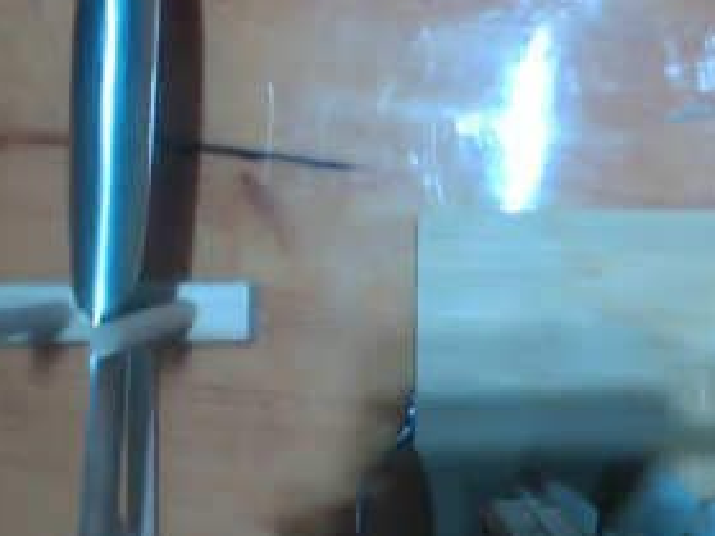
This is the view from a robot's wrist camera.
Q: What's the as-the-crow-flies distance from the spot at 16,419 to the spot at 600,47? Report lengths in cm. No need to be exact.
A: 24 cm
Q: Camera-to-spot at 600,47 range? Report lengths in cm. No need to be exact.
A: 39 cm
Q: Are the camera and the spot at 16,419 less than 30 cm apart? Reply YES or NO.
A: NO
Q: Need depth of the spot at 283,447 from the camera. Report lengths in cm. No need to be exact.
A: 40 cm
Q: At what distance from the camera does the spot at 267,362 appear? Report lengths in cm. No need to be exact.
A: 40 cm
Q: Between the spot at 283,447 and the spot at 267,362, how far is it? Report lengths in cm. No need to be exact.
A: 3 cm
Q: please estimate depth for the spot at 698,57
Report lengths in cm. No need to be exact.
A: 39 cm
